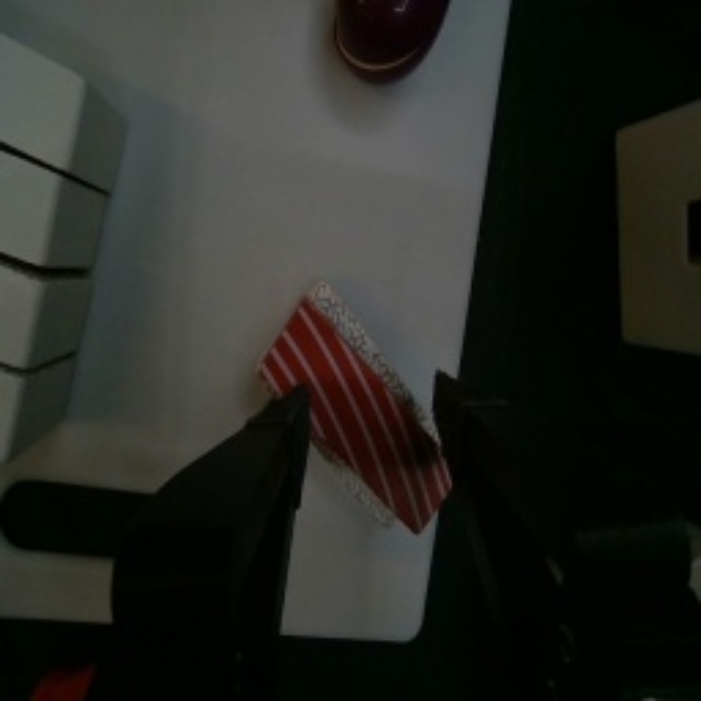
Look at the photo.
As the crow flies, the white board at (247, 195) to the salmon sushi at (351, 409) is 78 mm.
The image puts the dark bench at (562, 168) at a depth of 200 mm.
The salmon sushi at (351, 409) has a depth from the camera of 148 mm.
